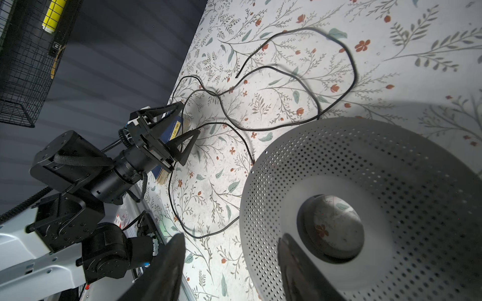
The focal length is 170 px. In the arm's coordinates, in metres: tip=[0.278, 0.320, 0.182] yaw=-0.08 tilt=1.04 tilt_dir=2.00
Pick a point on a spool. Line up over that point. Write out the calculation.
Spool: at (365, 161)
Where the gripper would land: (301, 231)
Error right in the image ≈ 0.070 m
Error up in the image ≈ 0.055 m
Image right, in the arm's axes = (cos(yaw), sin(yaw)) = (cos(-0.08), sin(-0.08)) = (0.997, -0.080)
Image up, in the arm's axes = (-sin(yaw), cos(yaw)) = (0.080, 0.997)
Move = error right × image right + error up × image up = 0.070 × (0.997, -0.080) + 0.055 × (0.080, 0.997) = (0.074, 0.049) m
Goal = tip + move = (0.278, 0.320) + (0.074, 0.049) = (0.352, 0.369) m
Distance to move = √(0.074² + 0.049²) = 0.089 m
Lined up to begin with (within 0.02 m)? 0.089 ≥ 0.02, so no
